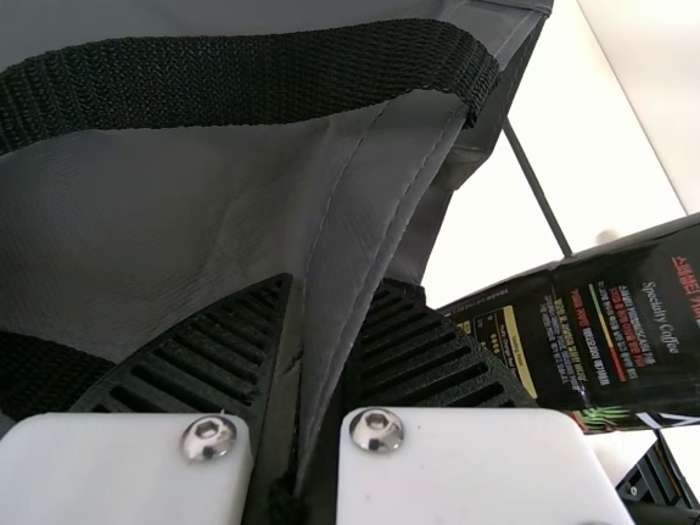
Q: Can you tell how far the spot at pixel (632, 40) is from the camera in cm?
A: 68.3cm from the camera.
Q: For the spot at pixel (555, 163) and the spot at pixel (622, 457), which is farther from the camera?
A: The spot at pixel (555, 163), by depth.
Q: What is the Euclidean distance between the spot at pixel (649, 88) and the spot at pixel (622, 457) in cm?
A: Around 52.3cm, point to point.
Q: Compute the depth of the spot at pixel (649, 88) in camera coordinates. Report lengths in cm.
A: 68.5cm.
Q: At what distance from the camera does the spot at pixel (672, 129) appear in cm?
A: 68.0cm from the camera.
Q: depth from camera for the spot at pixel (623, 144)
Report lengths in cm.
A: Roughly 67.1cm.
